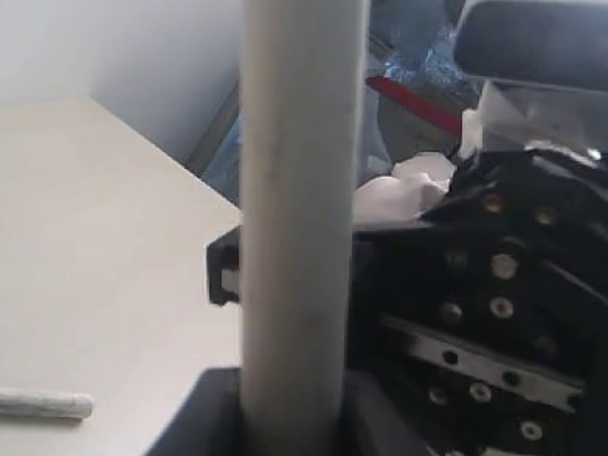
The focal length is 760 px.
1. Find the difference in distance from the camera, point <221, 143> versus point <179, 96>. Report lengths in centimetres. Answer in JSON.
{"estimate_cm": 29}
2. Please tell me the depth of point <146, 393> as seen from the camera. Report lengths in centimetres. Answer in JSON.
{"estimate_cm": 53}
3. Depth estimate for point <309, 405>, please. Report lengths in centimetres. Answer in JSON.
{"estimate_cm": 9}
